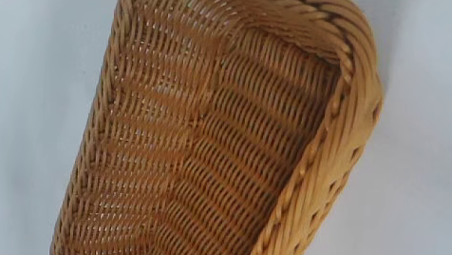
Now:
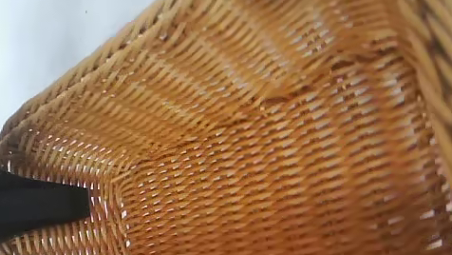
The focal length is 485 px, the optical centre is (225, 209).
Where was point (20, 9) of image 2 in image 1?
[20, 24]
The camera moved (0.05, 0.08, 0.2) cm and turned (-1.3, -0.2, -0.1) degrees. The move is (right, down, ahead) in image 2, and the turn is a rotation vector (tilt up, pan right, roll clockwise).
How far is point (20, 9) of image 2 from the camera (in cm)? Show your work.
In image 1: (20, 24)
Lens distortion: small
Corrected for the turn = (20, 24) rotated by (1.3, 0.2, 0.1) degrees = (20, 11)
Parallax in y = 11 − 9 = 2 px, too small to triangulate
Depth by eye ≈ 61.5 cm
